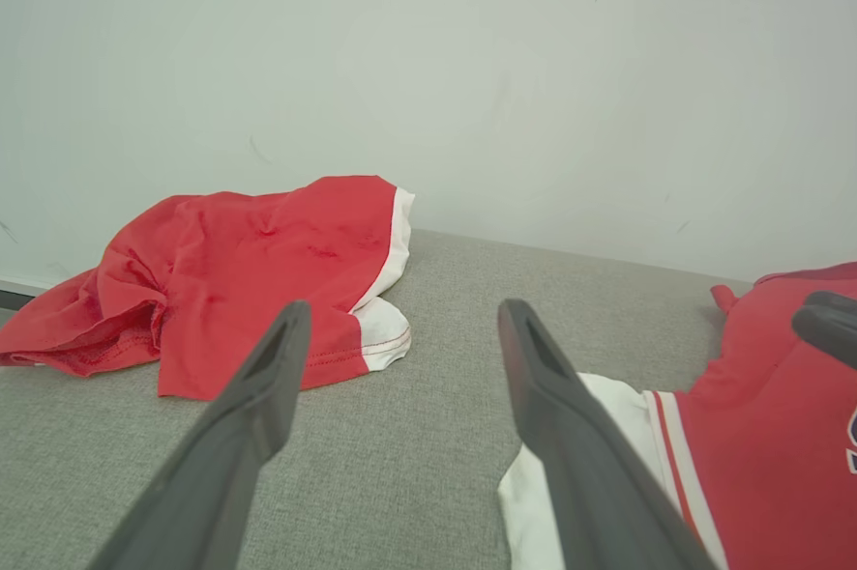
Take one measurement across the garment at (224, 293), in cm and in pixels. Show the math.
True span ~ 25.6 cm
Edge pixels: (11, 319), (402, 272)
Apparent span = sqrt((402 - 11)**2 + (319 - 272)**2) = 394 px
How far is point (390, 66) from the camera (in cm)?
55.9
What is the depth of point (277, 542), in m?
0.20
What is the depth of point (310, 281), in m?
0.35
